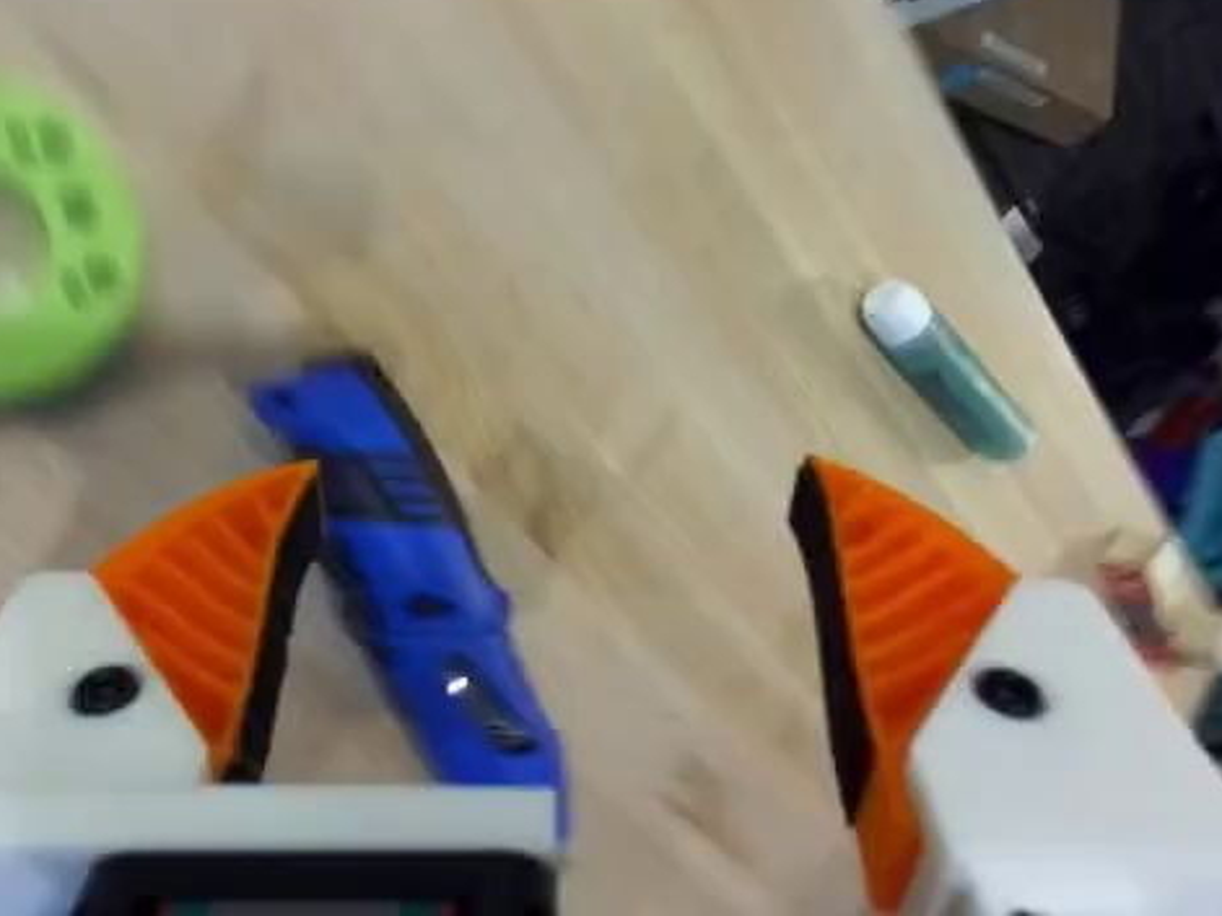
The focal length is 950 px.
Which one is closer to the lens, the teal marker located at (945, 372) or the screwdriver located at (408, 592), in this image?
the screwdriver

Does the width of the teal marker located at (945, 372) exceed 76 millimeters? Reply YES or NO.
NO

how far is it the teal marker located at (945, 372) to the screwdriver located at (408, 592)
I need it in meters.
0.304 meters

